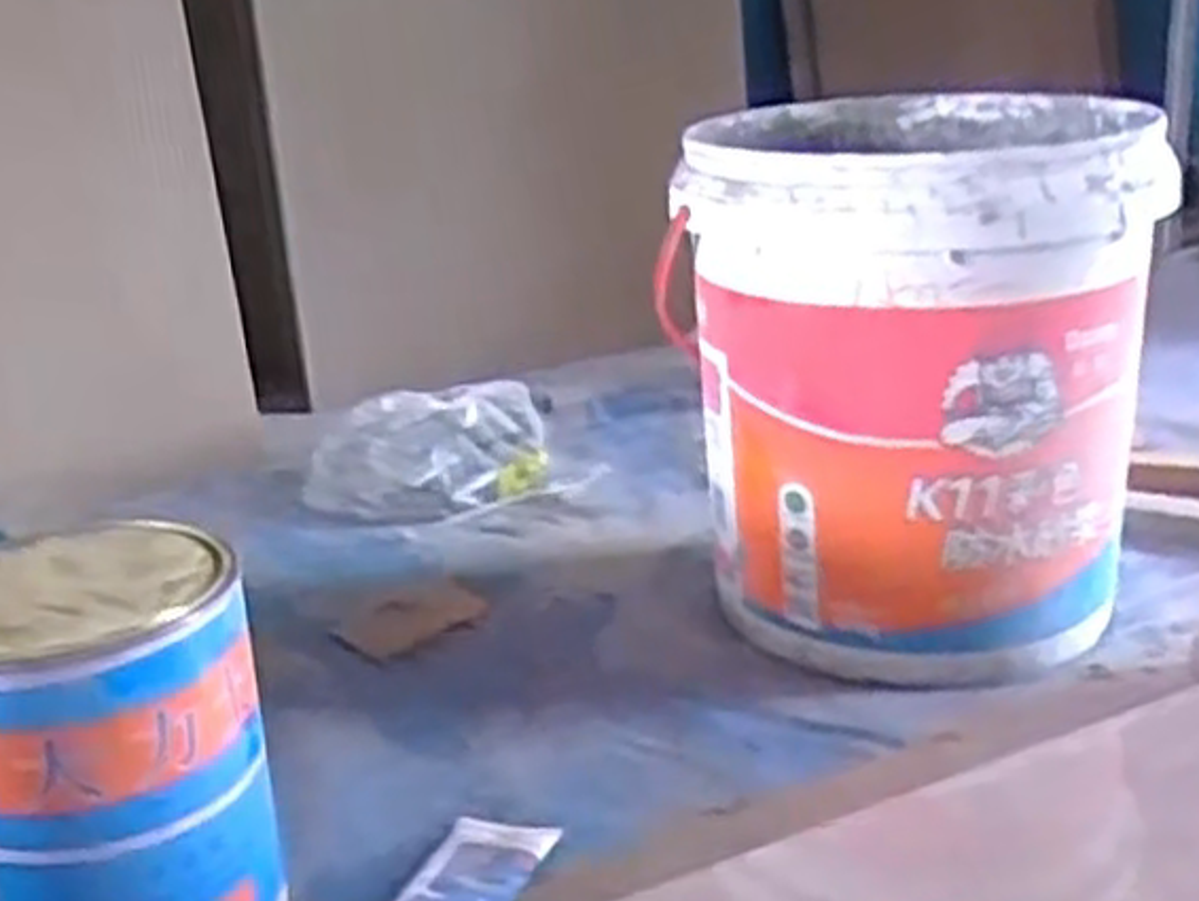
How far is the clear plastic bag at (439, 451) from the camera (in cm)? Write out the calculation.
Opposite edges: (309, 468), (546, 440)
Physical size ≈ 21.6 cm
Apparent size = √((546 - 309)² + (468 - 440)²) = 239 px
Focal length ≈ 1480 px
Depth = focal length × physical size / apparent size = 1480 × 21.6 / 239 = 133.8 cm
